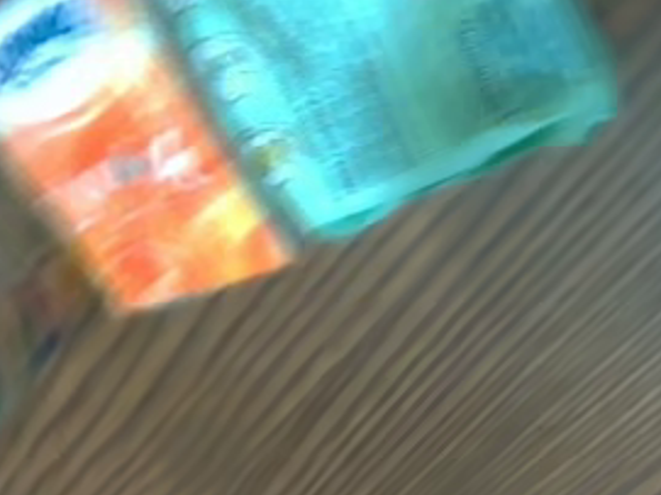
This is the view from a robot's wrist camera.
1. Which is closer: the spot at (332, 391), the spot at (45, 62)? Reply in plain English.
The spot at (45, 62).
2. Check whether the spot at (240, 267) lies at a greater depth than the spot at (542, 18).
Yes.
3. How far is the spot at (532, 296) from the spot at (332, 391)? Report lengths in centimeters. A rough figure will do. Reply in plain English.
Somewhere around 7cm.
